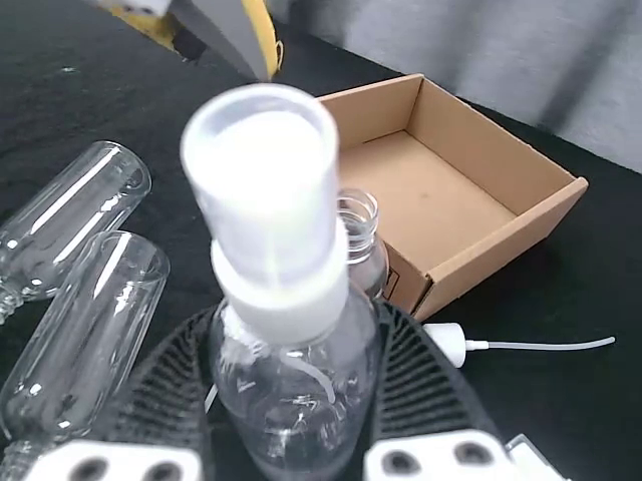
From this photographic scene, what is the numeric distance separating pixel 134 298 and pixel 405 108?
0.245 meters

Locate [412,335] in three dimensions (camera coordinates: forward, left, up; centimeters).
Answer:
(10.9, -2.3, -2.4)

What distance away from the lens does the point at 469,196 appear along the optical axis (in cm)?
32.4

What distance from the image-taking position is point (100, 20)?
418 millimetres

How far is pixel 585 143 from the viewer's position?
407 mm

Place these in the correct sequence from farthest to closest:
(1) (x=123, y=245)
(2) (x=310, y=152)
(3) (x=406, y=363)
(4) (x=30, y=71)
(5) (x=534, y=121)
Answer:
1. (5) (x=534, y=121)
2. (4) (x=30, y=71)
3. (1) (x=123, y=245)
4. (3) (x=406, y=363)
5. (2) (x=310, y=152)

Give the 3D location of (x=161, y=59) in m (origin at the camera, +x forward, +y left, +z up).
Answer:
(0.390, 0.131, 0.149)

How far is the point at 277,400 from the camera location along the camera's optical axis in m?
0.107

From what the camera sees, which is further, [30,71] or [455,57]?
[455,57]

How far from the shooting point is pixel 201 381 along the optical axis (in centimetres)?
10.2

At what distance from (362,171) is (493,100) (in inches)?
7.85

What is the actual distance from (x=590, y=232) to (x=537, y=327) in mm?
103

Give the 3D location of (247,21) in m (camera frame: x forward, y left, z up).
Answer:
(0.127, 0.019, 0.059)

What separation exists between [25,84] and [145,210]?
168 mm

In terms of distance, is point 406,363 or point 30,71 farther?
point 30,71

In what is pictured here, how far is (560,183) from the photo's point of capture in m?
0.290

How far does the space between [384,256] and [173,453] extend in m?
0.117

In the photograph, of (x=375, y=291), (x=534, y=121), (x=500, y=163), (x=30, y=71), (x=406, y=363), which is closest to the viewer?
(x=406, y=363)

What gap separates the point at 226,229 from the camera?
6.8 centimetres

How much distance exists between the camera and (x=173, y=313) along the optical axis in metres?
0.238

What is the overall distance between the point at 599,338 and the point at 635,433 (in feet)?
0.177

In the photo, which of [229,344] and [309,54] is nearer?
[229,344]

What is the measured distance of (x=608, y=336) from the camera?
26.7 cm
